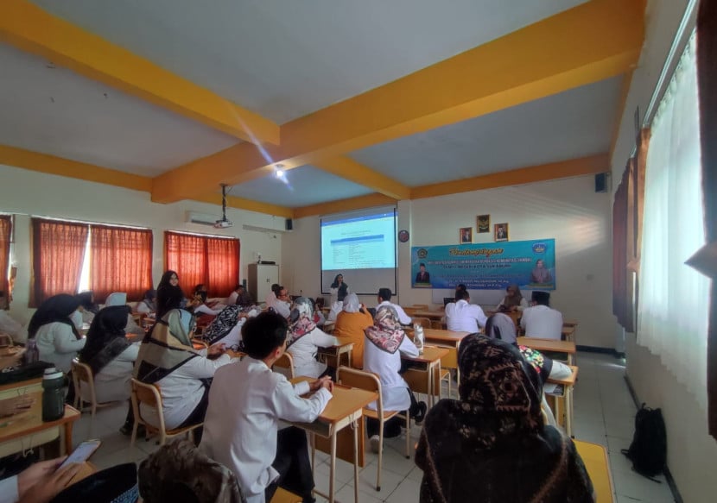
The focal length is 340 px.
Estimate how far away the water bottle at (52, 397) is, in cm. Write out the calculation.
Endpoints: (54, 366), (54, 421)
Actual span ≈ 25.8 cm
Span in pixels = 421 − 366 = 55 px
Distance from the camera = focal length × actual span / span in pixels = 340 × 25.8 / 55 = 159.5 cm
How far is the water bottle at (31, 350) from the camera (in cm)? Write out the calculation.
Endpoints: (30, 338), (30, 363)
Actual span ≈ 19.0 cm
Span in pixels = 363 − 338 = 25 px
Distance from the camera = focal length × actual span / span in pixels = 340 × 19.0 / 25 = 258.4 cm
